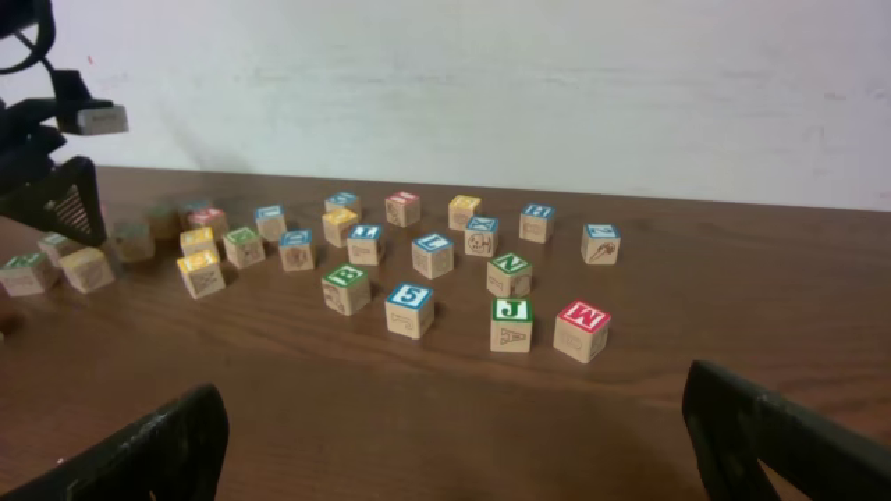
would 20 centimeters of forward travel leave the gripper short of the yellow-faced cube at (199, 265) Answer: yep
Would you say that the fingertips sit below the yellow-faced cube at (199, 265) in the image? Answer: yep
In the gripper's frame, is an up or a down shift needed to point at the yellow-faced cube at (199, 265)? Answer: down
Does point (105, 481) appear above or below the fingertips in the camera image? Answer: below
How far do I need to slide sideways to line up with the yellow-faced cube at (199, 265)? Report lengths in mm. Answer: 224 millimeters to the left
